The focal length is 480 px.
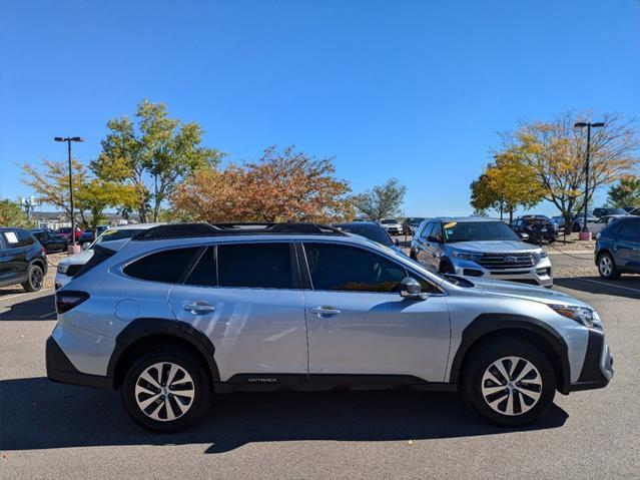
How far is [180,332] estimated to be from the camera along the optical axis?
384 centimetres

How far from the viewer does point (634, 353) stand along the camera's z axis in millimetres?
5996

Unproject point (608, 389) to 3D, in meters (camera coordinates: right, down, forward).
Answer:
(2.87, 1.48, 4.79)

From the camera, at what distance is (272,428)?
13.2 ft

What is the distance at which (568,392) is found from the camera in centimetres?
398

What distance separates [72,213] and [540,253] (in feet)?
92.6

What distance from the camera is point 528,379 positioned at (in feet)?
12.8

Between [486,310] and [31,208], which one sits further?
[31,208]

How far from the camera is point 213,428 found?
13.2 feet

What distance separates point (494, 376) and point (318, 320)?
149 centimetres

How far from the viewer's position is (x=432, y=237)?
1059cm

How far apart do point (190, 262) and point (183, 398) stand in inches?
43.9

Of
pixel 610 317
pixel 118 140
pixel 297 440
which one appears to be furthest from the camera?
pixel 118 140

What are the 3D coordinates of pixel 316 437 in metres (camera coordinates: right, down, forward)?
(-0.02, 1.57, 3.84)

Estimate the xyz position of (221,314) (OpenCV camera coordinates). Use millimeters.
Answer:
(-789, 596, 3871)

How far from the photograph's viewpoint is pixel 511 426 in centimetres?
392

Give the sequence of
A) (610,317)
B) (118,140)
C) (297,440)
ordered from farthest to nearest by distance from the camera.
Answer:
(118,140)
(610,317)
(297,440)

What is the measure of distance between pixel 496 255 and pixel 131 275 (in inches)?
266

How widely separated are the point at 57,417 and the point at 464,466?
351cm

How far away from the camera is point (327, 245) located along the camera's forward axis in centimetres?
417

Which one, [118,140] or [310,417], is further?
[118,140]

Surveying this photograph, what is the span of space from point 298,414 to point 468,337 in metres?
1.65

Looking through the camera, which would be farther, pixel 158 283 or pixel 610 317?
pixel 610 317
